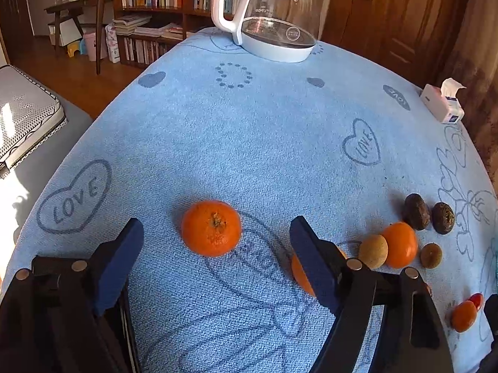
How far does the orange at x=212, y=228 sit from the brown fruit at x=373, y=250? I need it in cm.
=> Approximately 12.5 centimetres
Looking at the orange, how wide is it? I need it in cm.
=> Approximately 3.9 centimetres
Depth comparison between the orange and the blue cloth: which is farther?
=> The blue cloth
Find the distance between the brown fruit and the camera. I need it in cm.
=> Approximately 12.6 centimetres
